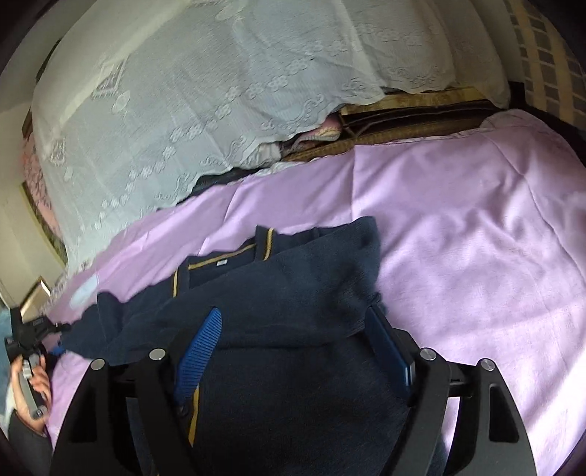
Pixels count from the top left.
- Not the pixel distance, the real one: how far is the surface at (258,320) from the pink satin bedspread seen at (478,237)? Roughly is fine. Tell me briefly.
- Around 9 inches, point to point.
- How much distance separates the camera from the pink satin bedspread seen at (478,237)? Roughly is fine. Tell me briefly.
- Roughly 7 inches.
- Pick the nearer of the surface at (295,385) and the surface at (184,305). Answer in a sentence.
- Pretty sure it's the surface at (295,385).
